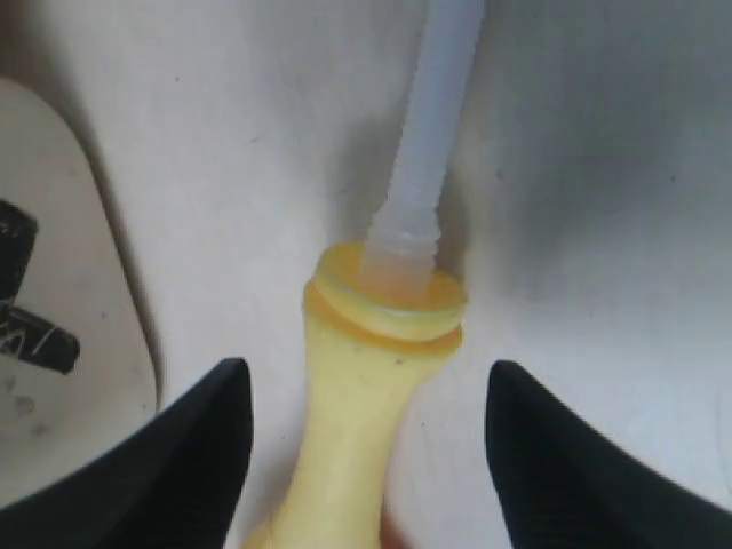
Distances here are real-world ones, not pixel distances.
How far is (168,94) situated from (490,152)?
4.27 inches

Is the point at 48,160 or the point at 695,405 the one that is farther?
the point at 48,160

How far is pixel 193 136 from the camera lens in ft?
0.605

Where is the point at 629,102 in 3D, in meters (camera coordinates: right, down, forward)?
(0.059, -0.032, 0.126)

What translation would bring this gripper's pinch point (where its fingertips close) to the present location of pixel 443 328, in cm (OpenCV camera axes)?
(1.7, -1.3, 1.1)

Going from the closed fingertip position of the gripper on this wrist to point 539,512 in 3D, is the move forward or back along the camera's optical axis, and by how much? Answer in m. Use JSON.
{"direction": "back", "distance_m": 0.031}

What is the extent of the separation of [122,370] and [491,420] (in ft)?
0.445

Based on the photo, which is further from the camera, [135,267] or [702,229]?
[135,267]

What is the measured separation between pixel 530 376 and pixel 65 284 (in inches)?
5.77

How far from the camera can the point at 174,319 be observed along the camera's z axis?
0.674 ft

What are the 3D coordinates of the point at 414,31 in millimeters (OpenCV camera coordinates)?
(13, -56, 145)

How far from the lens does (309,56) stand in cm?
16.0

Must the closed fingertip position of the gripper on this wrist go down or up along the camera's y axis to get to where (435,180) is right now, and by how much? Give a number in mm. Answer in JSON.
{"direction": "up", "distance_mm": 48}

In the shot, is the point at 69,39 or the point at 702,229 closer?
the point at 702,229

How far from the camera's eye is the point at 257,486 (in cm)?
20.3

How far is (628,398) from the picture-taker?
0.455 feet

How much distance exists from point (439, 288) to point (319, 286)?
0.030 meters

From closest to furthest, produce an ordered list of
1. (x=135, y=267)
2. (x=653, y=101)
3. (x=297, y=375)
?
1. (x=653, y=101)
2. (x=297, y=375)
3. (x=135, y=267)

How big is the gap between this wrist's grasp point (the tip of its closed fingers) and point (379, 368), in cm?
1.2

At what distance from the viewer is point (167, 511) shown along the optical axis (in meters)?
0.074

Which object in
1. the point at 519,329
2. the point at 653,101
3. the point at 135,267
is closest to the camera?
the point at 653,101

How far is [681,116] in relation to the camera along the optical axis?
0.122 meters

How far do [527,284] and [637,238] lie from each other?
0.090ft

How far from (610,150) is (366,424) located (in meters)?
0.088

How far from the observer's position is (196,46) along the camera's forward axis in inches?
6.96

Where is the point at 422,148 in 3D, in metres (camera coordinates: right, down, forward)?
(0.014, -0.025, 0.137)

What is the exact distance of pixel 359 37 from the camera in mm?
151
